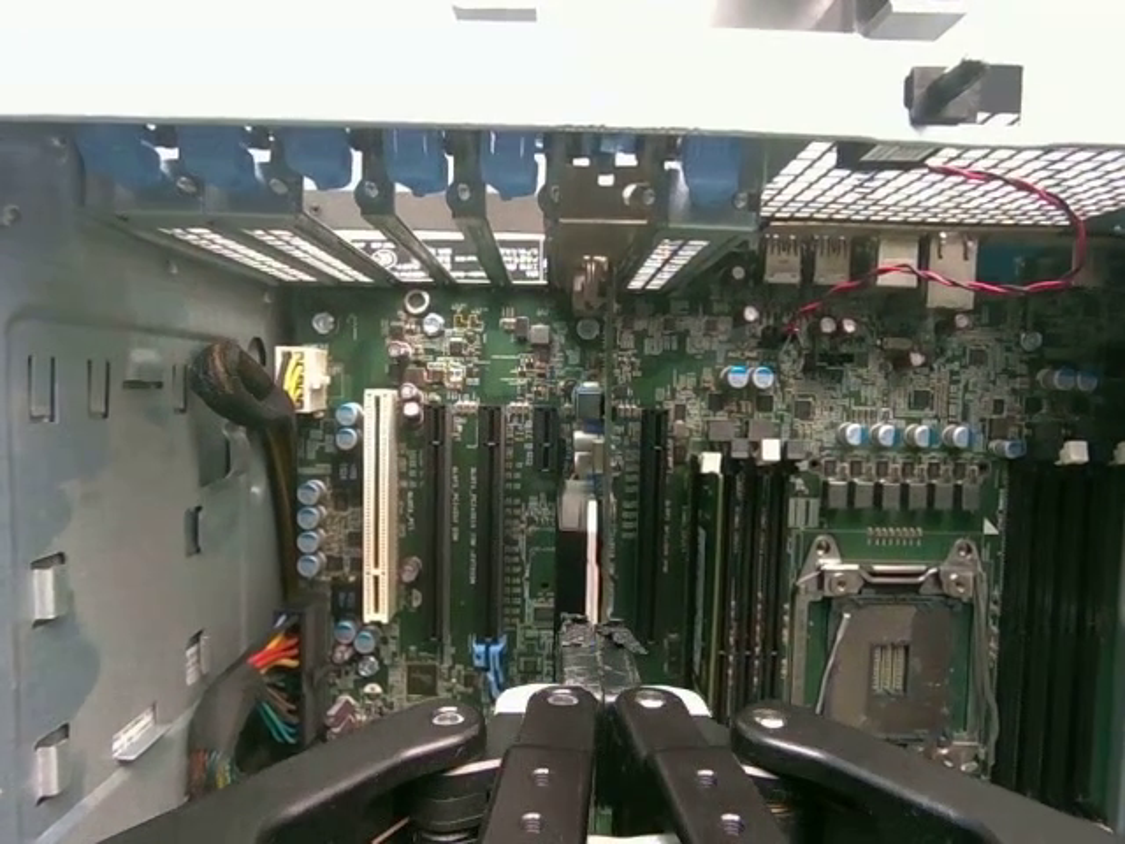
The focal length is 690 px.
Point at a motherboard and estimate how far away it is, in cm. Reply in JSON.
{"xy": [705, 470], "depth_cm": 24.7}
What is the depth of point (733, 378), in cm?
25.6
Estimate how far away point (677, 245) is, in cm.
17.4
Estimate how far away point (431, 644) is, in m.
0.268
